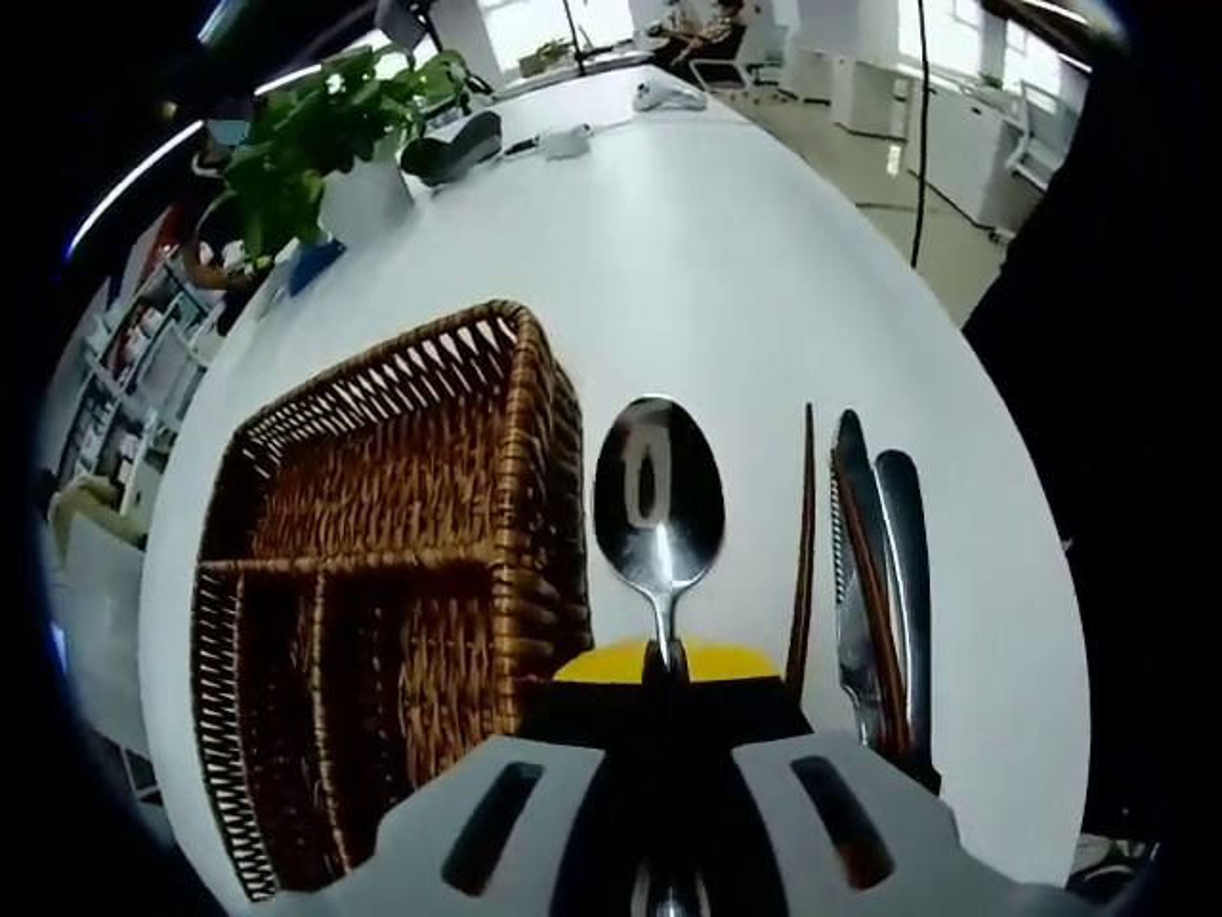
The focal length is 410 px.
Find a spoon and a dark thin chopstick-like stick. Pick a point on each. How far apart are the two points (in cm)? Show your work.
Spoon: at (659, 505), depth ≈ 13.5 cm
Dark thin chopstick-like stick: at (804, 597), depth ≈ 12.0 cm
Gap across the image ≈ 5.5 cm
Depth gap = 13.5 − 12.0 = 1.5 cm
Total distance = √(gap across the image² + depth gap²) = √(5.5² + 1.5²) = 5.7 cm
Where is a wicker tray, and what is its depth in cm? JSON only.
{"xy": [392, 572], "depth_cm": 10.6}
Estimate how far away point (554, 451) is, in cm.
13.0
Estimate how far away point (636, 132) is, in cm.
36.5
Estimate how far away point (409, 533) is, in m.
0.152
